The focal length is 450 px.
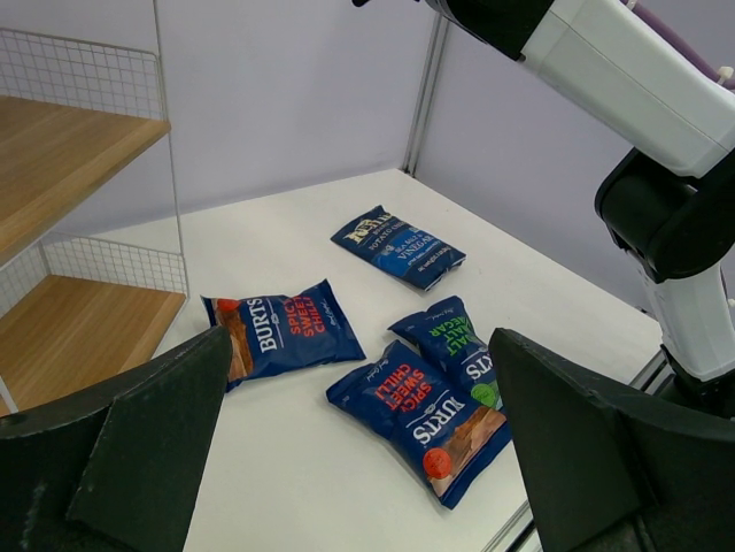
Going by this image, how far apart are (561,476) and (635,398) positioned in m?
0.03

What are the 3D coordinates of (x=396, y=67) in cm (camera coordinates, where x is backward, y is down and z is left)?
(-97.9, -46.8, -6.0)

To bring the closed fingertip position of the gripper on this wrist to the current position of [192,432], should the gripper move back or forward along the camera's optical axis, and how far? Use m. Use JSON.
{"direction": "back", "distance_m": 0.034}

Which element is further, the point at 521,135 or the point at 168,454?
the point at 521,135

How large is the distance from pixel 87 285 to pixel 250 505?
38.9 cm

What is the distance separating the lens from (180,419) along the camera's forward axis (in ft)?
0.35

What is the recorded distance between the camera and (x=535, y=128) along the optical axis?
2.988ft

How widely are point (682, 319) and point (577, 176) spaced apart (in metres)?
0.54

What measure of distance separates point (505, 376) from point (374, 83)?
94.5 centimetres

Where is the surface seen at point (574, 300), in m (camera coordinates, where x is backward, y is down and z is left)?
(-0.789, 0.036, -0.363)

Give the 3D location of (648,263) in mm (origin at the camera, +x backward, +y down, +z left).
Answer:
(-358, -13, -225)

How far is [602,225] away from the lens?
87.2 centimetres

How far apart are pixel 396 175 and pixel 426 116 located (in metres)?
0.16

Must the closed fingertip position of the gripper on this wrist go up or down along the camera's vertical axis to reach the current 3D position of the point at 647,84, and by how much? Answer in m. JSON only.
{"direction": "up", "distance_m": 0.140}

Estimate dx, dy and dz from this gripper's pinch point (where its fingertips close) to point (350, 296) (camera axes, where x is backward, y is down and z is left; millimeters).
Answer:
(-552, 5, 27)

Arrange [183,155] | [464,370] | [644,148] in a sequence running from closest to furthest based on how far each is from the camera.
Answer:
[644,148], [464,370], [183,155]

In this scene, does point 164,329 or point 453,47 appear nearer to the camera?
point 164,329

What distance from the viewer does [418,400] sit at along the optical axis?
510mm

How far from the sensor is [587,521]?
0.09m

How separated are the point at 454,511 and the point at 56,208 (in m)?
0.45

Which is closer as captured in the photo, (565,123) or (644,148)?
(644,148)

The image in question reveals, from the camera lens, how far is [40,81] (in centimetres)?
57.9

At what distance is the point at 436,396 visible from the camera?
0.51 meters

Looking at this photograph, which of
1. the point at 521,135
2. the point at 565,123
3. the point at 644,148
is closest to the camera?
the point at 644,148

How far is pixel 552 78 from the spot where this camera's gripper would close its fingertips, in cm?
21.4

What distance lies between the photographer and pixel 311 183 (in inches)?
39.46

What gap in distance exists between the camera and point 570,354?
26.43 inches
